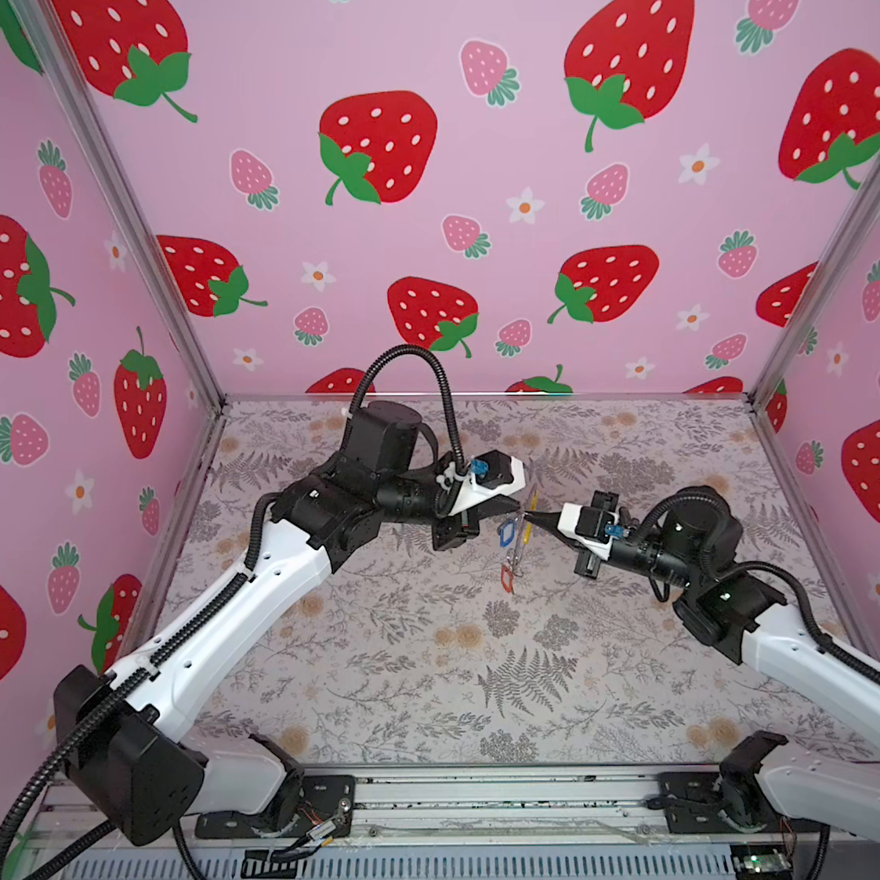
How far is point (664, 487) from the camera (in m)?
1.09
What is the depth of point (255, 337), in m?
1.15
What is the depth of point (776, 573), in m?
0.61
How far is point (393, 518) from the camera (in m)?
0.60
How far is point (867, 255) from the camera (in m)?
0.96
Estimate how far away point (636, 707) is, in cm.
83.9
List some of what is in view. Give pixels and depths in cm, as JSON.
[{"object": "aluminium frame rail front", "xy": [634, 826], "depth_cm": 75.1}]
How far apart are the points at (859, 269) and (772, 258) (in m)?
0.14
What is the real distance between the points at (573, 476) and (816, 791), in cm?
62.9
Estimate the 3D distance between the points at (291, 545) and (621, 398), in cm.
92.0
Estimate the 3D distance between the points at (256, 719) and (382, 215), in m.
0.81
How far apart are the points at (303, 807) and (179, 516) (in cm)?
60.3
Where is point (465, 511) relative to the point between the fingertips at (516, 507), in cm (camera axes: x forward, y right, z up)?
-7.5, -6.1, 0.3
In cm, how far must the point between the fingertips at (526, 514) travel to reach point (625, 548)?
12.5
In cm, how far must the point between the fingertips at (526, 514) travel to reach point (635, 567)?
14.1
